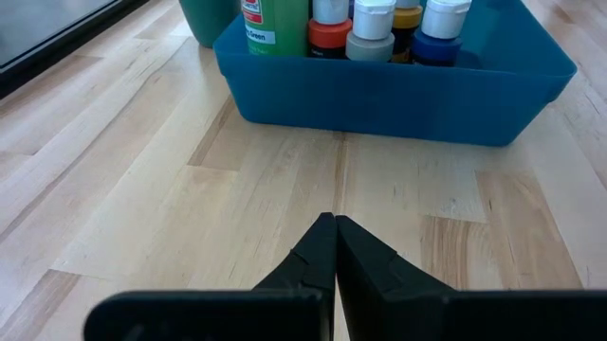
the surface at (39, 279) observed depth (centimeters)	18.1
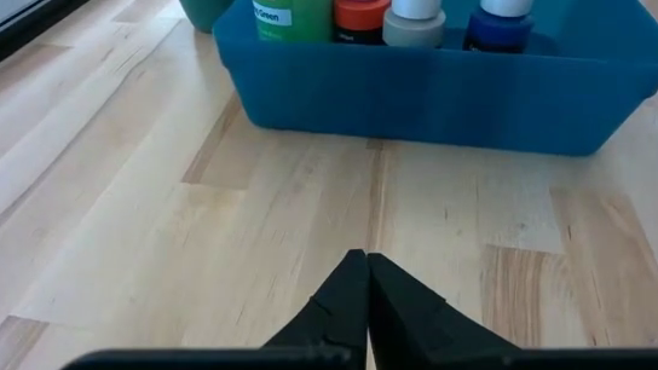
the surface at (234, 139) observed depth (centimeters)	27.0
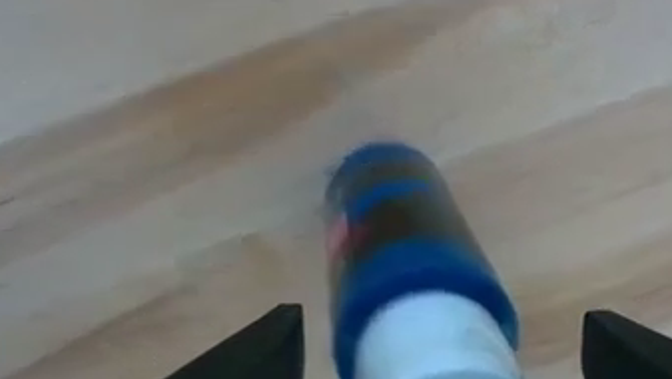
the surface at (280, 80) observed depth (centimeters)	17.0
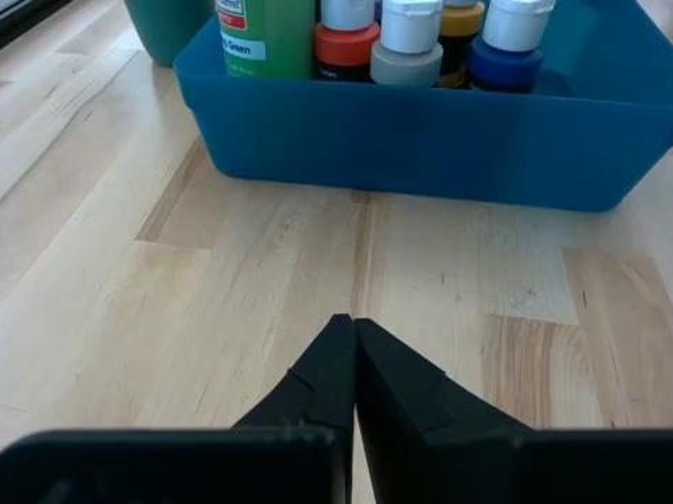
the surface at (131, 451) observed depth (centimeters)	3.4
